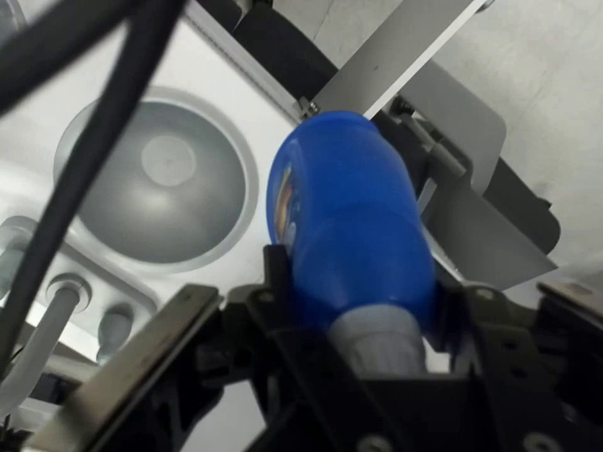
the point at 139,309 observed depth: 398 mm
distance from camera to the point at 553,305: 123 mm
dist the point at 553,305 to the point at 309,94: 663 mm
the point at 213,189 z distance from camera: 386 mm
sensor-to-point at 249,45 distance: 733 mm
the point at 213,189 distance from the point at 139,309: 126 mm
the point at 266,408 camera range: 109 mm
